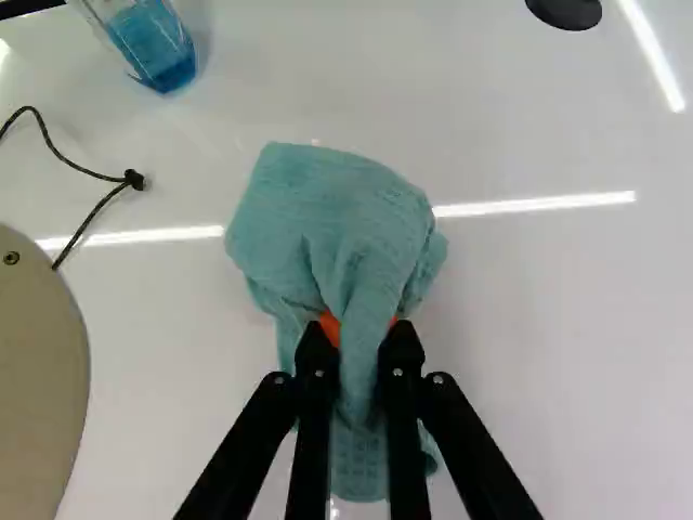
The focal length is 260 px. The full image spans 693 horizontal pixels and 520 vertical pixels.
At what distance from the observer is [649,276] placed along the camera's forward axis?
210 mm

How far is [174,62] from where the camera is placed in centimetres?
23.5

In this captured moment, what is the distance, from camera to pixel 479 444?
9.5 cm

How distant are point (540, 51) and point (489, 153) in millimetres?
142

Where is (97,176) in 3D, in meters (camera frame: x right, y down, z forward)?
(-0.220, -0.080, 0.216)

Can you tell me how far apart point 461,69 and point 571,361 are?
0.935 feet

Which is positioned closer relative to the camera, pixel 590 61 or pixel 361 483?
pixel 361 483

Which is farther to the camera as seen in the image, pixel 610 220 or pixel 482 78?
pixel 482 78

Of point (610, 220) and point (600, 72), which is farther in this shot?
point (600, 72)

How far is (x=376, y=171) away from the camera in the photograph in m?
0.166

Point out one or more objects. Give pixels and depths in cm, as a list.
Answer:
- green towel [330,222]: 15.4 cm
- bench [574,358]: 19.6 cm

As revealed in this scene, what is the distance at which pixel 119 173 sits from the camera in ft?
0.774

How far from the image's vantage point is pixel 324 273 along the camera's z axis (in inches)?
5.69

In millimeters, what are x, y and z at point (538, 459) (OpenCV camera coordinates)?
(129, 135, 179)

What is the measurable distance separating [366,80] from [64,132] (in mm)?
305

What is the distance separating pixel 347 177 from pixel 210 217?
0.444 ft

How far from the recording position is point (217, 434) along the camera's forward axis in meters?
0.183

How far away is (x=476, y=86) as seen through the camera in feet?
0.832
